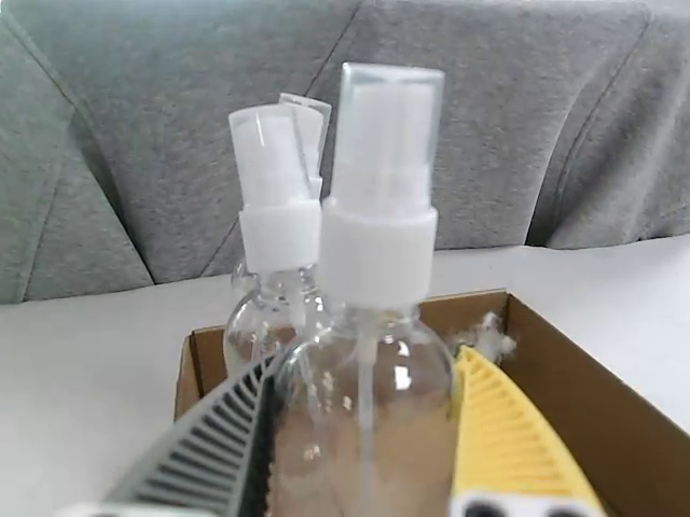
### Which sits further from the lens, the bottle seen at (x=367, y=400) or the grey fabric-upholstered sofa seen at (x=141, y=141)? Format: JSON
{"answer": "grey fabric-upholstered sofa"}

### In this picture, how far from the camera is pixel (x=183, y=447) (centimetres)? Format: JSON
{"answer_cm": 8}

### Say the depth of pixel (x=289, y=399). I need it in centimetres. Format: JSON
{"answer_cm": 10}

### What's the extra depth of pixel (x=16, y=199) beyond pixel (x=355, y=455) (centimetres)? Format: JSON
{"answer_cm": 26}

